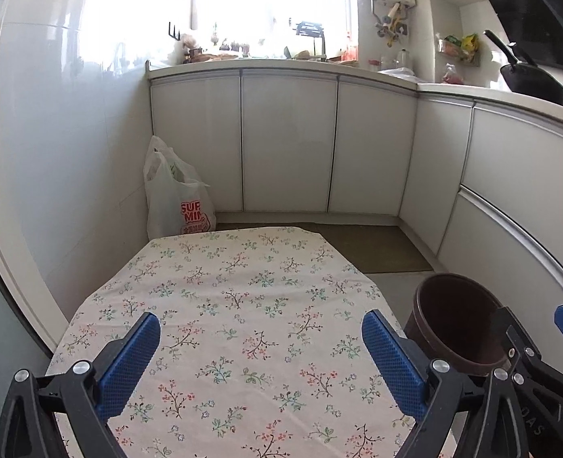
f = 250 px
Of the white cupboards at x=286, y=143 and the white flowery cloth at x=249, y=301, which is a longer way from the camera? the white cupboards
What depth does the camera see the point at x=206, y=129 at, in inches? ~38 inches
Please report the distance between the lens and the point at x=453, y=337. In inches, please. ~19 inches
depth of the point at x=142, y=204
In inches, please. ~35 inches
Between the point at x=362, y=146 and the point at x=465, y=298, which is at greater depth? the point at x=362, y=146
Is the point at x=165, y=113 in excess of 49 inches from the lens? no
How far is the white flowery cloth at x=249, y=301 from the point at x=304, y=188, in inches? ~31 inches
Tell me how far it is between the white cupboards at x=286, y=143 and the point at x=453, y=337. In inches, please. ~37 inches
